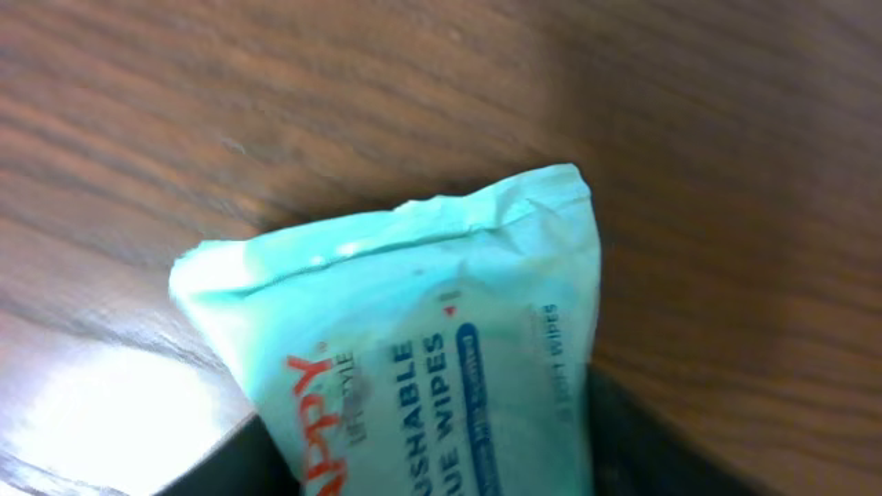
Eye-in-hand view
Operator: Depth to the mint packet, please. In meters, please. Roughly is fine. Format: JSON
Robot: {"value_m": 0.07}
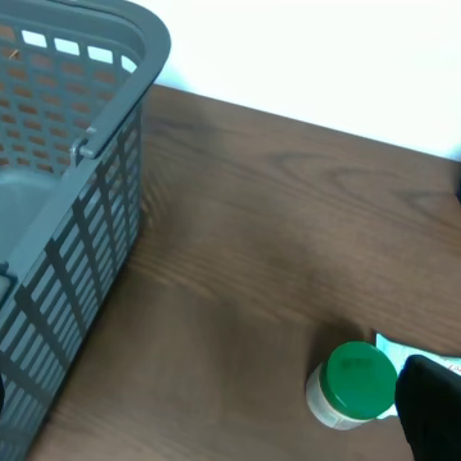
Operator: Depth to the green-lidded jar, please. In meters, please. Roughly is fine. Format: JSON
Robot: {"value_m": 0.37}
